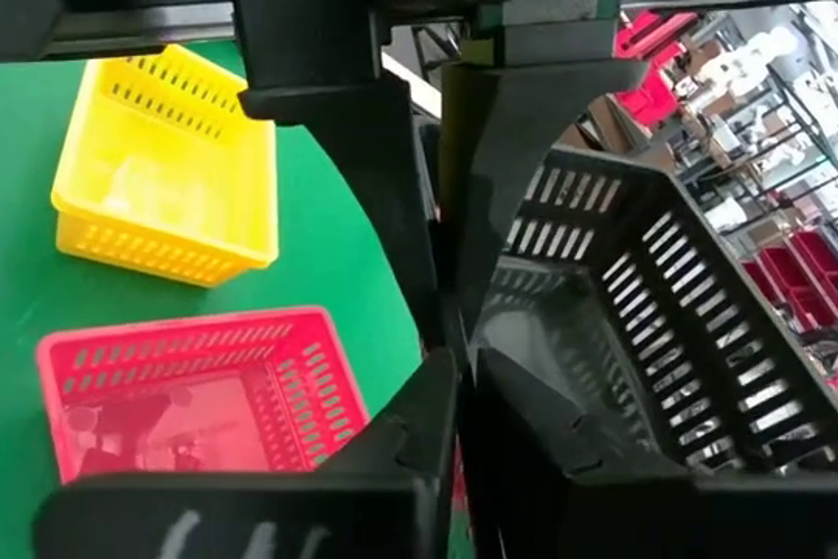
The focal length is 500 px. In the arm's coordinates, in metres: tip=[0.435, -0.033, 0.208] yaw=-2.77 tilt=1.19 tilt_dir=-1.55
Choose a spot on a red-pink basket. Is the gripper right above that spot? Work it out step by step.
Red-pink basket: at (190, 387)
Spot straight below the gripper: (145, 541)
Gap right in the picture ≈ -0.003 m
Gap up in the picture ≈ 0.076 m
Picture right, in the arm's axes = (cos(yaw), sin(yaw)) = (cos(-2.77), sin(-2.77)) = (-0.932, -0.363)
Picture up, in the arm's axes = (-sin(yaw), cos(yaw)) = (0.363, -0.932)
Move = gap right * picture right + gap up * picture up = -0.003 * (-0.932, -0.363) + 0.076 * (0.363, -0.932) = (0.030, -0.070) m
Goal = tip + move = (0.435, -0.033) + (0.030, -0.070) = (0.465, -0.103) m
Length of the move = sqrt(0.030^2 + (-0.070)^2) = 0.076 m
Lined up (within 0.02 m)? 0.076 >= 0.02, so no
